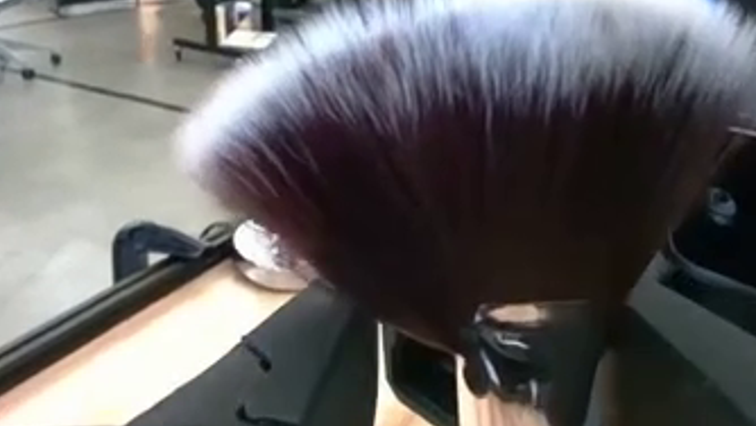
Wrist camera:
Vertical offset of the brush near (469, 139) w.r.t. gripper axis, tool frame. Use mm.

32 millimeters up

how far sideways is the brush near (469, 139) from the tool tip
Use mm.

5 millimeters left

